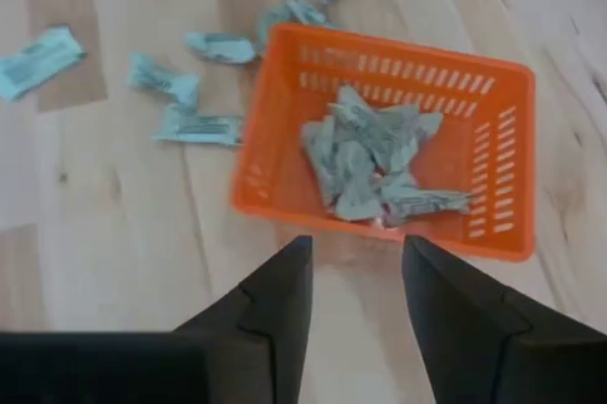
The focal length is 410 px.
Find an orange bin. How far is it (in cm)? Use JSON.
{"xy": [475, 158], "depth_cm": 26.5}
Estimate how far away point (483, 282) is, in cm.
7.7
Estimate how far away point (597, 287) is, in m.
0.254
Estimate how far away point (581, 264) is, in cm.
25.8
